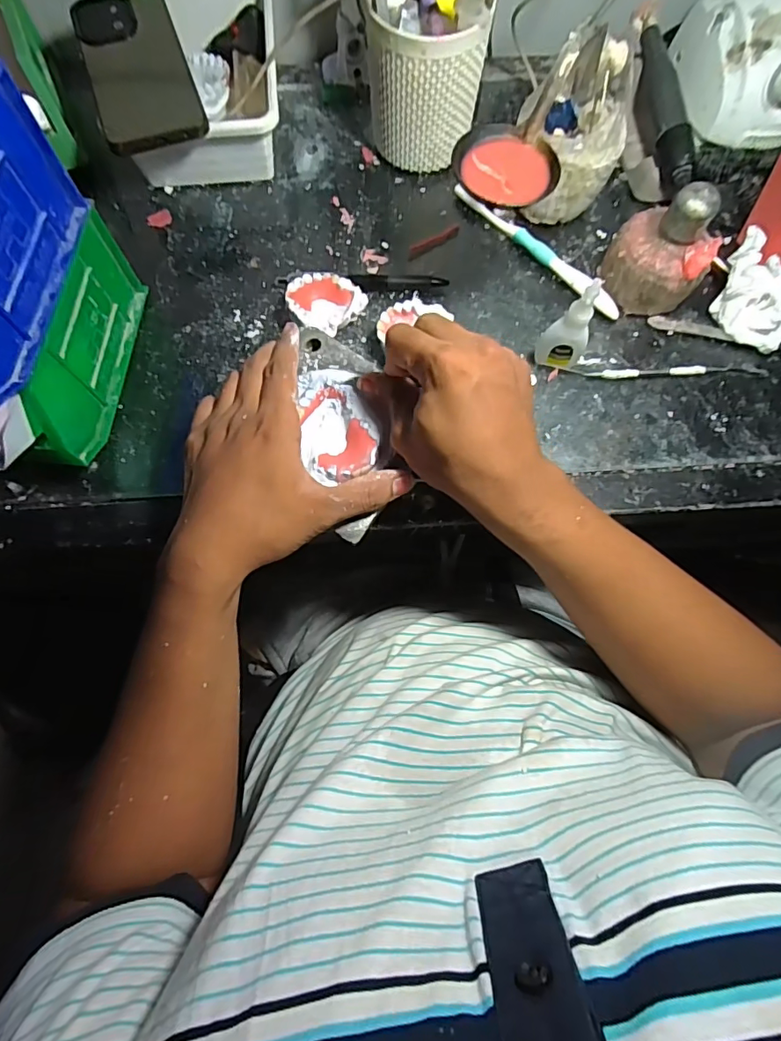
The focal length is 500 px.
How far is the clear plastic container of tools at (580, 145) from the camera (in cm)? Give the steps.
Opposite edges: (605, 24), (564, 223)
Physical size across the line of sight ≈ 16.6 cm
Size in the image = √((605 - 564)² + (223 - 24)²) = 203 px
Depth = focal length × physical size / size in the image = 500 × 16.6 / 203 = 40.9 cm
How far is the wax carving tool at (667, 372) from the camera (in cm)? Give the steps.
Opposite edges: (561, 372), (767, 372)
Physical size across the line of sight ≈ 16.9 cm
Size in the image = 767 - 561 = 206 px
Depth = focal length × physical size / size in the image = 500 × 16.9 / 206 = 41.0 cm
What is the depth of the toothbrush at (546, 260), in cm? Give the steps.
Opposite edges: (455, 185), (619, 314)
Physical size across the line of sight ≈ 18.3 cm
Size in the image = √((619 - 455)² + (314 - 185)²) = 209 px
Depth = focal length × physical size / size in the image = 500 × 18.3 / 209 = 43.8 cm
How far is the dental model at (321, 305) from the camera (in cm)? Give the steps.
Opposite edges: (284, 299), (368, 299)
Physical size across the line of sight ≈ 6.8 cm
Size in the image = 368 - 284 = 84 px
Depth = focal length × physical size / size in the image = 500 × 6.8 / 84 = 40.5 cm
